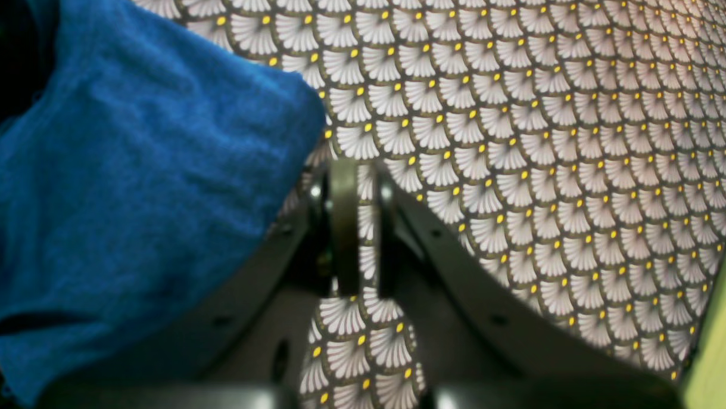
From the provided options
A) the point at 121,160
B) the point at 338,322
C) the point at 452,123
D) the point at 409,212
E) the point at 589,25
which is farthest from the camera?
the point at 589,25

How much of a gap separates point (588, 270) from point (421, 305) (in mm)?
230

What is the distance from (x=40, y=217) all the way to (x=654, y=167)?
1.364ft

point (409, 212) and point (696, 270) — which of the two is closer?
point (409, 212)

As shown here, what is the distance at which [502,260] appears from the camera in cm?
23.3

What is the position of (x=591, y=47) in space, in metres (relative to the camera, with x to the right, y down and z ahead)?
(0.194, -0.133, 0.276)

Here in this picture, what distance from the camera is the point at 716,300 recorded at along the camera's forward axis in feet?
0.889

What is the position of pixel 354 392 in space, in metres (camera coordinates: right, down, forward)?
(-0.005, 0.116, 0.200)

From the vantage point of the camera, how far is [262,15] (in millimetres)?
216

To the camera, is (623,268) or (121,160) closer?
(121,160)

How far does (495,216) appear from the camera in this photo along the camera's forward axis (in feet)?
0.775

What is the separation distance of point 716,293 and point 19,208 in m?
0.477

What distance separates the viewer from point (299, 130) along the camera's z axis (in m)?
0.177

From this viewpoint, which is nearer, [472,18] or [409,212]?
[409,212]

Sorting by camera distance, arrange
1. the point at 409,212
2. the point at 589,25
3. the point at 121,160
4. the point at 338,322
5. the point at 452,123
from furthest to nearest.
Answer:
the point at 589,25 → the point at 452,123 → the point at 338,322 → the point at 121,160 → the point at 409,212

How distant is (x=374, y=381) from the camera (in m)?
0.203

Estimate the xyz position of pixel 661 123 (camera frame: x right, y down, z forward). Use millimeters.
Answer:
(263, -71, 285)

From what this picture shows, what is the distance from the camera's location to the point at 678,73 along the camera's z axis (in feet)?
0.977

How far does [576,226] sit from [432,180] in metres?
0.123

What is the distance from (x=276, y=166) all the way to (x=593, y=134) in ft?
0.834

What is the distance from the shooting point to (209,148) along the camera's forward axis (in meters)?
0.160

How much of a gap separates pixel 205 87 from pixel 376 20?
133mm

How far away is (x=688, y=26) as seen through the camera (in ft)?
1.016
